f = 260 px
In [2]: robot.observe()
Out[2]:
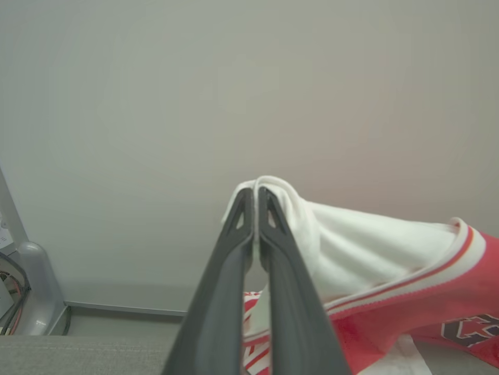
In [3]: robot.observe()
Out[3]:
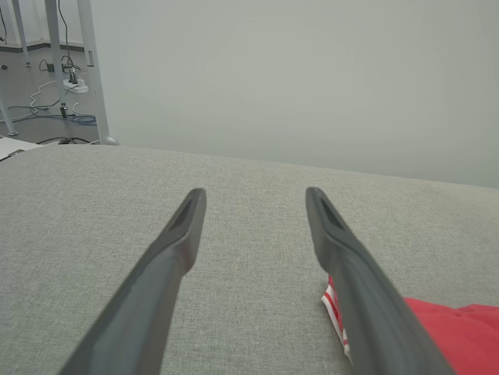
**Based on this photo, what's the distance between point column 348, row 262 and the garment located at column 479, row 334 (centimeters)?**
about 21.7 cm

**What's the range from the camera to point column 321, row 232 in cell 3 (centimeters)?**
about 8.5 cm

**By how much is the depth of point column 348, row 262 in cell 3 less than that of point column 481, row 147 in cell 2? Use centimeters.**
24.3 cm

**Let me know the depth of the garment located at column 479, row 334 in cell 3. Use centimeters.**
about 19.6 cm

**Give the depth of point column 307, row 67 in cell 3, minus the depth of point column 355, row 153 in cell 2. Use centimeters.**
25.1 cm

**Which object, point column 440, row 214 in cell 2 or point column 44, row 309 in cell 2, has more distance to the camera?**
point column 44, row 309 in cell 2

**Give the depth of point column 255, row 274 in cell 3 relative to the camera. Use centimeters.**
about 24.5 cm

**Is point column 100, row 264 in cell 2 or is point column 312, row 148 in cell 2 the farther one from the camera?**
point column 100, row 264 in cell 2

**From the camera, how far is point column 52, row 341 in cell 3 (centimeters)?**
about 17.7 cm

